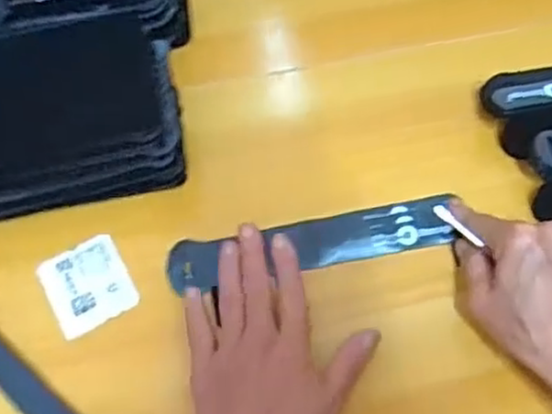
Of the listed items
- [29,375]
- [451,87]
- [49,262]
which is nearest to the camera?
[29,375]

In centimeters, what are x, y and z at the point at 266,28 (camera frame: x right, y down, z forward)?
(-0.8, -14.7, 58.5)

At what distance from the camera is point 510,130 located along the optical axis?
1.568ft

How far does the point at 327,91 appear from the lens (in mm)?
566

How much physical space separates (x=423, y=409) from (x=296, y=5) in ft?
1.120

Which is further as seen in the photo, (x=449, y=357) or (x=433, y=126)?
(x=433, y=126)

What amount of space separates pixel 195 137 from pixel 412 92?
0.173 meters

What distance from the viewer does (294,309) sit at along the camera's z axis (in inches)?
17.24

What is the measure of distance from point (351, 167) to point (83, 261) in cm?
20.8

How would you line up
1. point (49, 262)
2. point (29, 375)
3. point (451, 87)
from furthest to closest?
1. point (451, 87)
2. point (49, 262)
3. point (29, 375)

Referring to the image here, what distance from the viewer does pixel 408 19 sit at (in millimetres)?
568

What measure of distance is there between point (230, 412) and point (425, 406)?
13.1cm

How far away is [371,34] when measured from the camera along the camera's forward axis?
0.573 metres

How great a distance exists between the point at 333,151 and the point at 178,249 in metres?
0.151

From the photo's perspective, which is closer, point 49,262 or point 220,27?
point 49,262

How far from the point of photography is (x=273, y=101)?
567 mm

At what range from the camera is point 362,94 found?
1.842 ft

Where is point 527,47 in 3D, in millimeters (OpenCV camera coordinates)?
(190, -121, 522)

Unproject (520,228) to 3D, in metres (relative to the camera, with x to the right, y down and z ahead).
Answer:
(0.139, 0.012, 0.392)

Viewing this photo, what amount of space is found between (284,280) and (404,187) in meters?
0.144

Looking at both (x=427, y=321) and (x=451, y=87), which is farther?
(x=451, y=87)

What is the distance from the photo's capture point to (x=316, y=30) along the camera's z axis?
581mm

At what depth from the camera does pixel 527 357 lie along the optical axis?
0.382 metres
